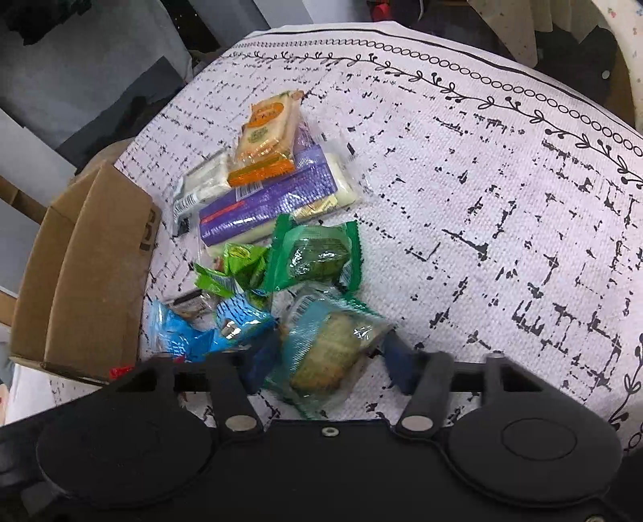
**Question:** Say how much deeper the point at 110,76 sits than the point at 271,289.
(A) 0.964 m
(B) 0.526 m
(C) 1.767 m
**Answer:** (A)

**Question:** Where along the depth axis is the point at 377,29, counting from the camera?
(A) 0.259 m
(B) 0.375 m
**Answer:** (A)

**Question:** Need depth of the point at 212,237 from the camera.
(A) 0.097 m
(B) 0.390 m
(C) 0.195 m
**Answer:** (C)

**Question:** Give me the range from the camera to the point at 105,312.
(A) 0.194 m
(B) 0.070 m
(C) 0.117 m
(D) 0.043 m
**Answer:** (A)

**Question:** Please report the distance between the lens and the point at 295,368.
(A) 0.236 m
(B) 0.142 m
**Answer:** (B)

